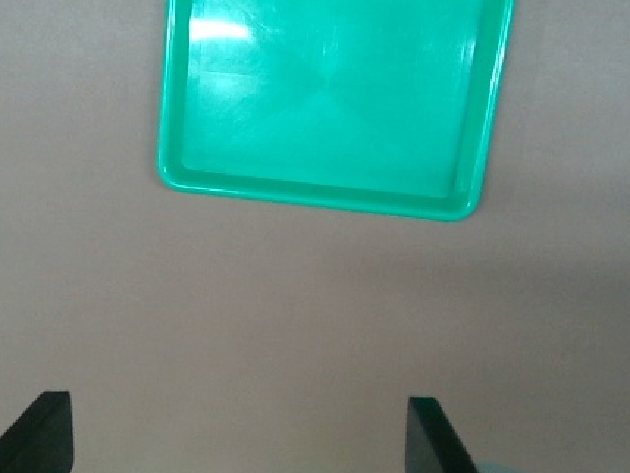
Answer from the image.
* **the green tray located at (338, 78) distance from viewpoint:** 58.8 cm
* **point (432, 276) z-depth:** 64.5 cm
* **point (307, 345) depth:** 66.2 cm
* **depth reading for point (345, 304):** 65.1 cm
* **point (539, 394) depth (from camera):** 68.4 cm
